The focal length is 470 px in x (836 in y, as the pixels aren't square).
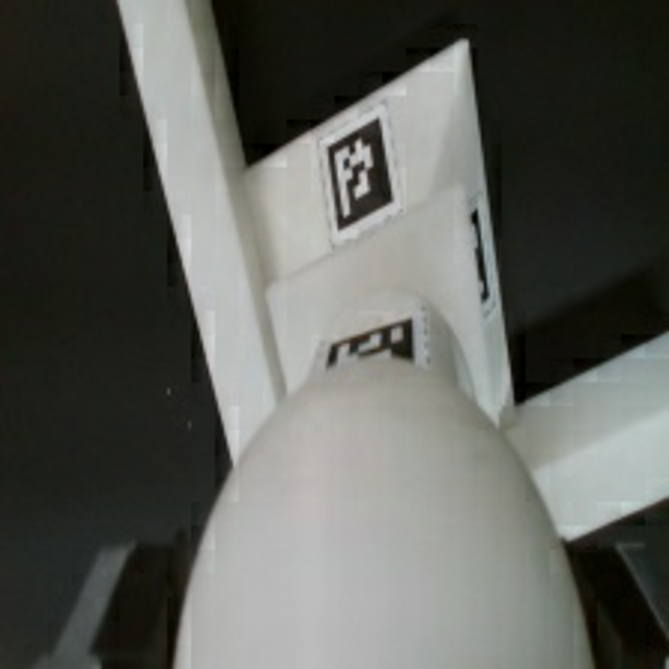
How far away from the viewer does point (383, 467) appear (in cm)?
6.7

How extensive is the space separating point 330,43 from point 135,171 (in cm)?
8.3

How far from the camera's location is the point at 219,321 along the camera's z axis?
0.551ft

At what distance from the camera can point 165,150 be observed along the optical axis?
15.7 cm

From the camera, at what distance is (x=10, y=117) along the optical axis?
18.7 cm

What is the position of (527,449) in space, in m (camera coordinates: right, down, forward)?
(0.072, 0.026, 0.182)

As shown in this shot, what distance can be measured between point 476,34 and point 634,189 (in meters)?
0.07

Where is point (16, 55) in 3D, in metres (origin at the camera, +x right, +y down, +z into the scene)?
(-0.125, -0.060, 0.182)

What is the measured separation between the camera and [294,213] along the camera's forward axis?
177mm

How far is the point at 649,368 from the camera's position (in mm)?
184

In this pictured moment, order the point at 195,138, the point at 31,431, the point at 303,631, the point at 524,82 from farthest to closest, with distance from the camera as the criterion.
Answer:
1. the point at 31,431
2. the point at 524,82
3. the point at 195,138
4. the point at 303,631

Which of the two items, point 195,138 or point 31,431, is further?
point 31,431

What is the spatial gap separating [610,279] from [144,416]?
7.84 inches

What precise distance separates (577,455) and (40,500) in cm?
23.2

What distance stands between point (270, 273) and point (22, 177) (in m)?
0.10

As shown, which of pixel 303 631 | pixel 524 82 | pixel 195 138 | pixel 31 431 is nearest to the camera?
pixel 303 631

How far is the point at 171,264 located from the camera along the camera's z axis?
196 mm

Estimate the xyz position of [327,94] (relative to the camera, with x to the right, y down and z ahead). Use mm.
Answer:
(-5, -51, 181)

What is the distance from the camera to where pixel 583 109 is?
179mm

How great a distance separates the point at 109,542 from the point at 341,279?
0.16m

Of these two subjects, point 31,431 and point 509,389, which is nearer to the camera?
point 509,389

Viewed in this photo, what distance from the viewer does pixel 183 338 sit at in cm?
20.3

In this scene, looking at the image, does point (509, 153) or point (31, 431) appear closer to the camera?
point (509, 153)
